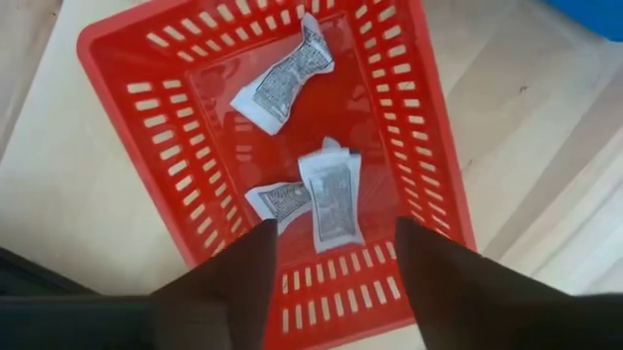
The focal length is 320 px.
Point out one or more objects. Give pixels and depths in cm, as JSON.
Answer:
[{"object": "red bin", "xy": [185, 210], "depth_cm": 14.0}]

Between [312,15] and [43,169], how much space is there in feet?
0.580

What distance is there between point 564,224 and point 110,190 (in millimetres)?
275

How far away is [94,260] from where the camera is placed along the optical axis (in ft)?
0.652

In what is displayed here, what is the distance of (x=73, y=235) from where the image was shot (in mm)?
194

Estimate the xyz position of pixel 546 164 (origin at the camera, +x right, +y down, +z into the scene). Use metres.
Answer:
(0.136, -0.007, 0.180)

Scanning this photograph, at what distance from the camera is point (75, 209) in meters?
0.189

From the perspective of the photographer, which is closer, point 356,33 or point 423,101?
point 423,101

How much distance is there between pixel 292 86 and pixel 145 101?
68 millimetres

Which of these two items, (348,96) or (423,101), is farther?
(348,96)

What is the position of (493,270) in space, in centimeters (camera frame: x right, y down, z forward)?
(4.0, 2.1, 6.8)

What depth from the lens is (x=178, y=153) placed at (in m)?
0.143

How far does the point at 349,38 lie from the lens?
157 millimetres

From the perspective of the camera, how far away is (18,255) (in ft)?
0.648

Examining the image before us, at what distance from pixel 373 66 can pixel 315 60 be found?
0.028 m

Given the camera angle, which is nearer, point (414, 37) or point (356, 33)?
point (414, 37)

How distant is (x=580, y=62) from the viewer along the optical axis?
16.4 cm

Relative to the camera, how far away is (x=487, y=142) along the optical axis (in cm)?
17.5
